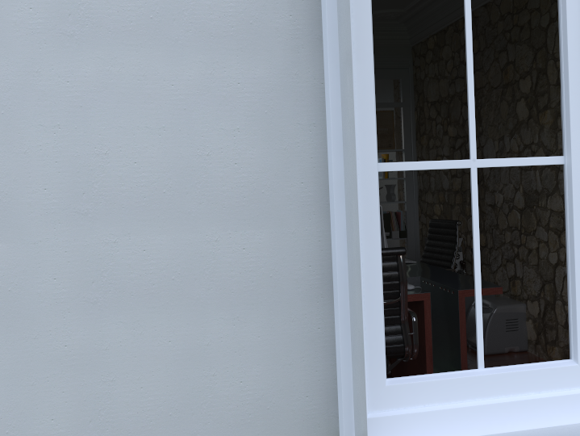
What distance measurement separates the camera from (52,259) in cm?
182

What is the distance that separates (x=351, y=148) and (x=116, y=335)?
30.0 inches

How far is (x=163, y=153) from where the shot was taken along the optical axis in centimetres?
185

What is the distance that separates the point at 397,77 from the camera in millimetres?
7597

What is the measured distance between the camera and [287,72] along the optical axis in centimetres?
189

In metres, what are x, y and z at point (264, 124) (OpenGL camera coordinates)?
(-0.07, 0.25, -1.89)

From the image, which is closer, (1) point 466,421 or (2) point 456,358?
(1) point 466,421

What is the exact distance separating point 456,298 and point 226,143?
247 cm

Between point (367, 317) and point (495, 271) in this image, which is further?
point (495, 271)

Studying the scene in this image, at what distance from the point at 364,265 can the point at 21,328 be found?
2.84 ft

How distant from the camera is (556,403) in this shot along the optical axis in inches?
75.3

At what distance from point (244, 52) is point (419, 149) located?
5.87m

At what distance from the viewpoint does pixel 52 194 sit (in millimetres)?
1811

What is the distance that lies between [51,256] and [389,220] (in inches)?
241

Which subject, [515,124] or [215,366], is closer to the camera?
[215,366]

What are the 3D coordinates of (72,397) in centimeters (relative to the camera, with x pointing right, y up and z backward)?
(-54, -45, -184)

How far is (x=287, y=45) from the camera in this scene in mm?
1888

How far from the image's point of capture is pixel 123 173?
184 cm

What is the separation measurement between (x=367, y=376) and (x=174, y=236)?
612mm

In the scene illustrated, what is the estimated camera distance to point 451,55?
21.5 feet

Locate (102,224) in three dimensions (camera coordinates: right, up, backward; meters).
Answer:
(-0.47, -0.02, -1.83)

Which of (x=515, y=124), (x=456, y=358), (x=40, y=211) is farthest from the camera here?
(x=515, y=124)

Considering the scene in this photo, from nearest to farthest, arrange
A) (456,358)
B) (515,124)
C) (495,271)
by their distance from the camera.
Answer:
(456,358) < (515,124) < (495,271)
